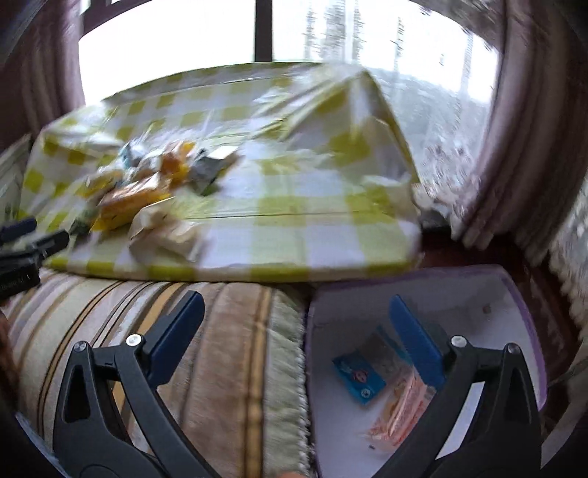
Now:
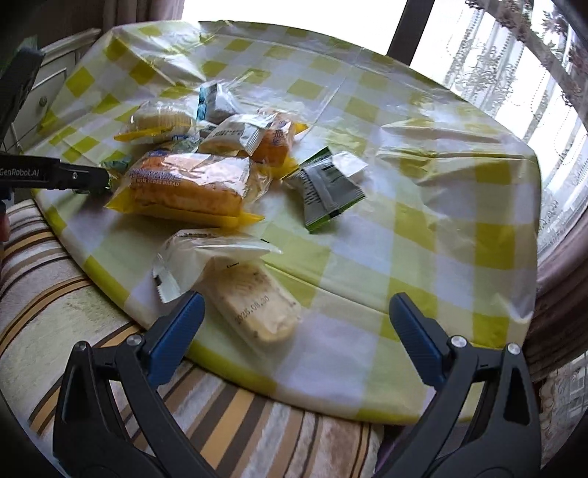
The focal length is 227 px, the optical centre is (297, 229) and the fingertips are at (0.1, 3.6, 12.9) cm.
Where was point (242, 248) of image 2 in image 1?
[161, 202]
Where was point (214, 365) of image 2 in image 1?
[162, 273]
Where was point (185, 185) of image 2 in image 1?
[126, 198]
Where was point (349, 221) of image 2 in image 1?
[228, 182]
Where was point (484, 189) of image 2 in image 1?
[329, 116]
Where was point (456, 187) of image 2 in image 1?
[308, 127]
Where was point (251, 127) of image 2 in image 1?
[154, 157]
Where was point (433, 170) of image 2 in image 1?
[288, 126]
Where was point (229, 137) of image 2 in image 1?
[144, 169]
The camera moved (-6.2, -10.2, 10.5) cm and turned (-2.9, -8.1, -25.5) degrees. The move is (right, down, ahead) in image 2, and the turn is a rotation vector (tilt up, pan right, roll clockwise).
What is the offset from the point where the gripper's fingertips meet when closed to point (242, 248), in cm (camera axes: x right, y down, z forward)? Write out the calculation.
In image 1: (161, 202)
Lens distortion: too large to triangulate
Depth ≈ 12.6 cm
Right of the camera = (x − centre x) × depth ÷ focal length = (242 − 297) × 12.6 ÷ 227 = -3.1 cm
Down from the camera = (y − centre y) × depth ÷ focal length = (248 − 229) × 12.6 ÷ 227 = 1.1 cm
From the fingertips = (right, down, depth) − fingertips = (-3.1, 1.1, 12.6) − (0.1, 3.6, 12.9) = (-3.2, -2.5, -0.3) cm
If I closed now, would that point be between the fingertips? no
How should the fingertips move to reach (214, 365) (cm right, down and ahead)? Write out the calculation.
In image 1: (162, 273)
Lens distortion: too large to triangulate
Depth ≈ 11.0 cm
Right of the camera ≈ -4.9 cm
Down from the camera ≈ 8.0 cm
From the fingertips = (right, down, depth) − fingertips = (-4.9, 8.0, 11.0) − (0.1, 3.6, 12.9) = (-5.0, 4.4, -1.9) cm
If I closed now, would that point be between the fingertips? no
